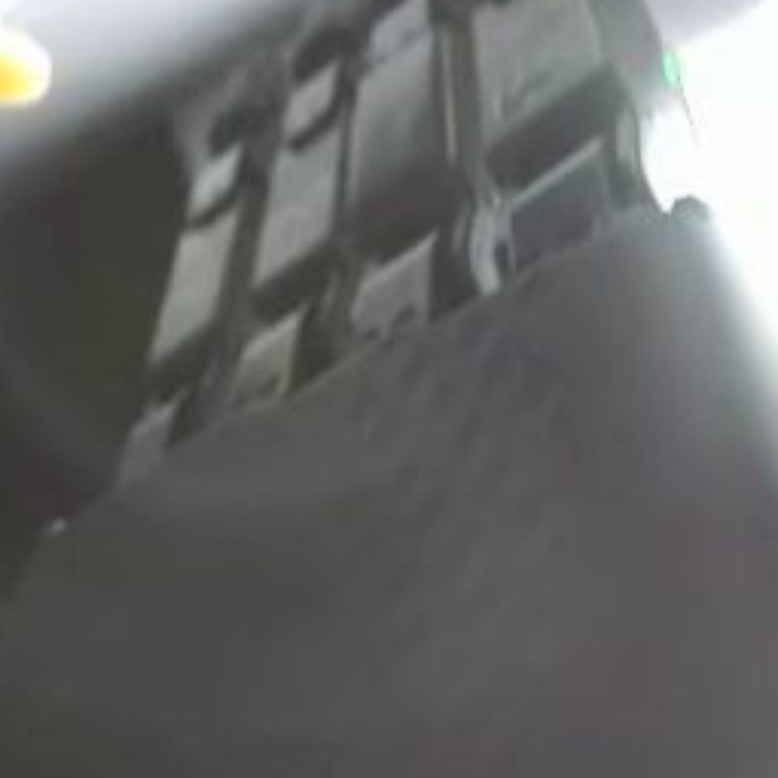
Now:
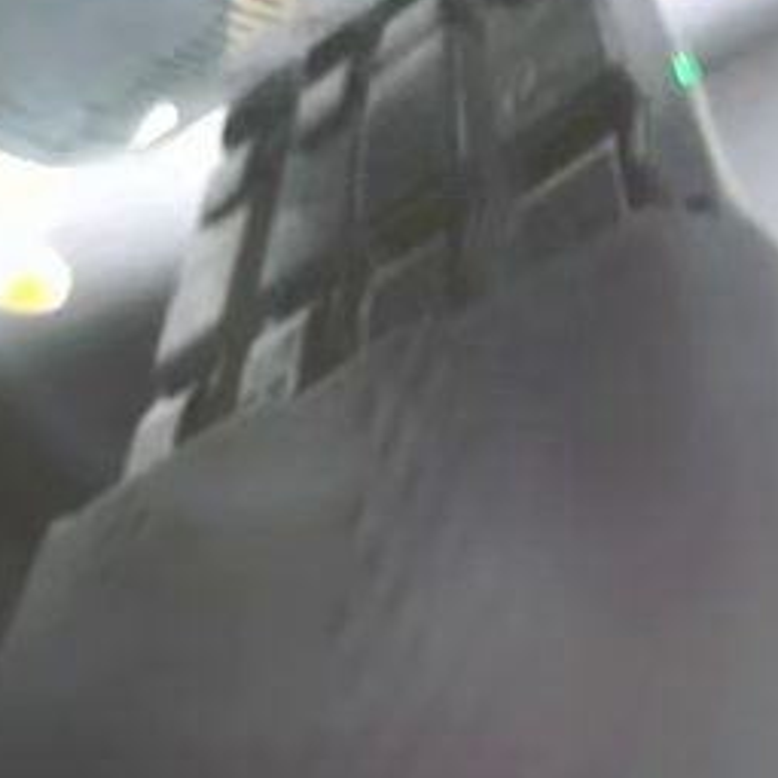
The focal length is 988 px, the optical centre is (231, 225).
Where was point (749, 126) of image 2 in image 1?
out of view
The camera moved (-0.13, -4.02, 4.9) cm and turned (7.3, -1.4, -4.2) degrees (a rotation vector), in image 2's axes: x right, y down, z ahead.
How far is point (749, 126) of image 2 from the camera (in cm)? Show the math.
In image 1: out of view, so can't triangulate
Depth ~ 35.1 cm
